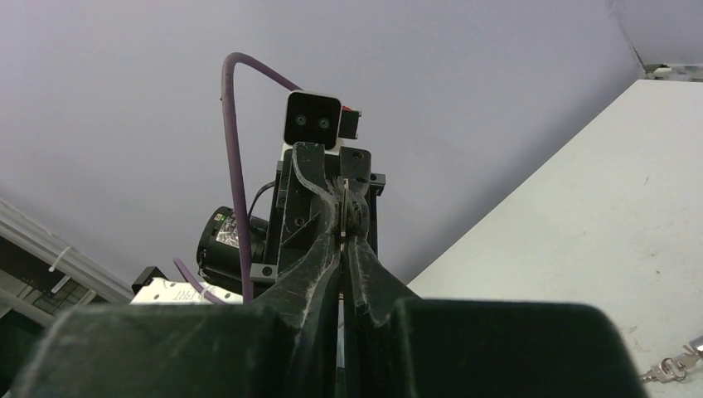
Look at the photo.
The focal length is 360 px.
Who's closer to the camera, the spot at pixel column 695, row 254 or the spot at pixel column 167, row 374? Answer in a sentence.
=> Checking the spot at pixel column 695, row 254 against the spot at pixel column 167, row 374, the one with less depth is the spot at pixel column 167, row 374.
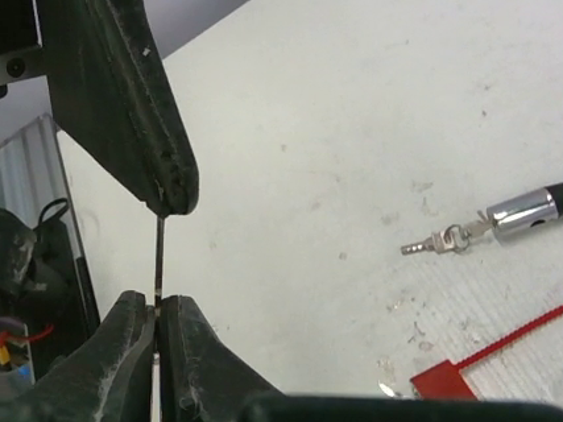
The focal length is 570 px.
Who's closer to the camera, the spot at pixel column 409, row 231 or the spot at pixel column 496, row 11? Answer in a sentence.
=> Checking the spot at pixel column 409, row 231 against the spot at pixel column 496, row 11, the one with less depth is the spot at pixel column 409, row 231.
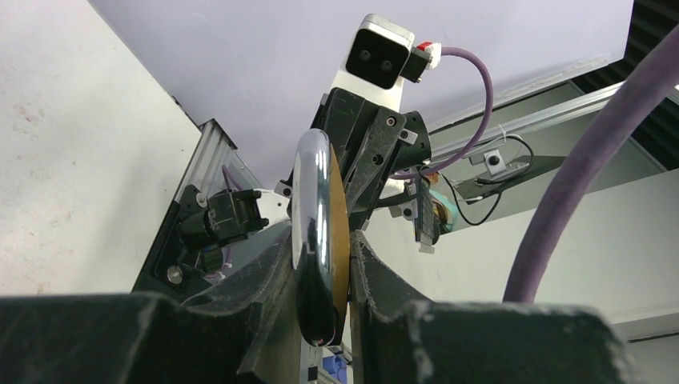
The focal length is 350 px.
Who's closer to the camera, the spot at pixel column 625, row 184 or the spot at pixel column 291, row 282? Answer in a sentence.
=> Checking the spot at pixel column 625, row 184 against the spot at pixel column 291, row 282, the one with less depth is the spot at pixel column 291, row 282.
